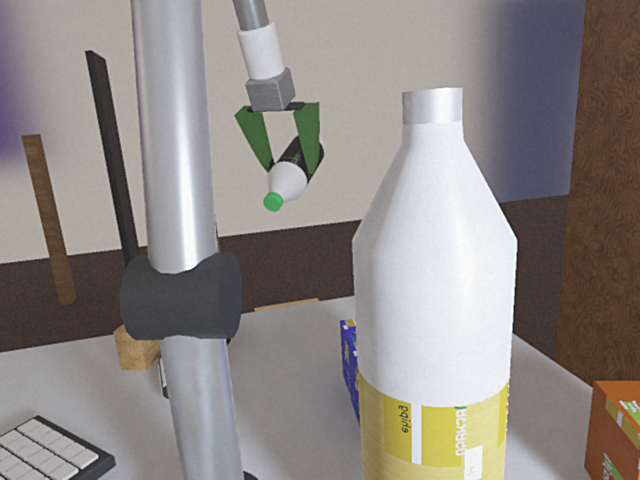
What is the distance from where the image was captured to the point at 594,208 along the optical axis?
795 millimetres

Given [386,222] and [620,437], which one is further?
[620,437]

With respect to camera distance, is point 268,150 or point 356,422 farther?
point 268,150

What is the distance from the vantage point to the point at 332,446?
0.43 meters

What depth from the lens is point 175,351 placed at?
28.0 cm

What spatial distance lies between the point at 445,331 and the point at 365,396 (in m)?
0.07

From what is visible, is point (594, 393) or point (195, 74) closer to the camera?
point (195, 74)

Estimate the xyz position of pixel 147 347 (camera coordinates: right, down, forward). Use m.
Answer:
(-0.221, 0.138, 0.589)

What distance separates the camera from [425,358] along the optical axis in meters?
0.23

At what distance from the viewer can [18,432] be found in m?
0.46

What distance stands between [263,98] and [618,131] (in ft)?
1.85

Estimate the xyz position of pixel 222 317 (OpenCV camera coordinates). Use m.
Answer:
(-0.057, 0.045, 0.269)

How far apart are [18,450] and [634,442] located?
1.686ft

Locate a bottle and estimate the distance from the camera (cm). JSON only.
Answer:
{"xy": [289, 175], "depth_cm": 73.5}

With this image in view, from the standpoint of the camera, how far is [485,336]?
0.748 ft

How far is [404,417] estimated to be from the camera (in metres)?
0.24

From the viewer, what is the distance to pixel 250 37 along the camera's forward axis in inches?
24.54

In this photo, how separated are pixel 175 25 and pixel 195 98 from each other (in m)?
0.04
